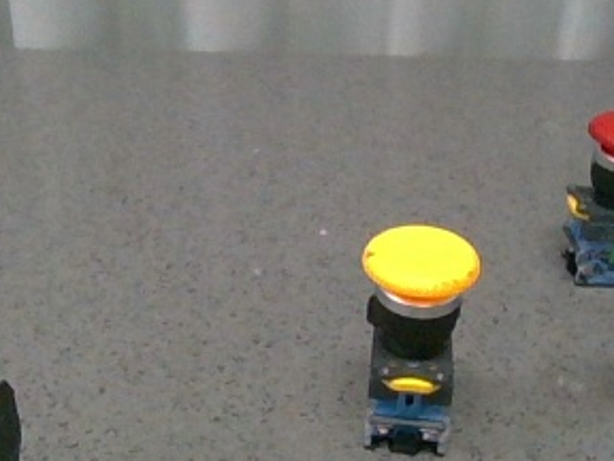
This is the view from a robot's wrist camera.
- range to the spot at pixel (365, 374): 14 inches
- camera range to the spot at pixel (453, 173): 20 inches
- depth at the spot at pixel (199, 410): 13 inches
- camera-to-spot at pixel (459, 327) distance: 15 inches
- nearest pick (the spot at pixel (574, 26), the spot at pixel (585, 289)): The spot at pixel (585, 289)
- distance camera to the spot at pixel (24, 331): 14 inches
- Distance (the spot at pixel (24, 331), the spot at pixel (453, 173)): 11 inches
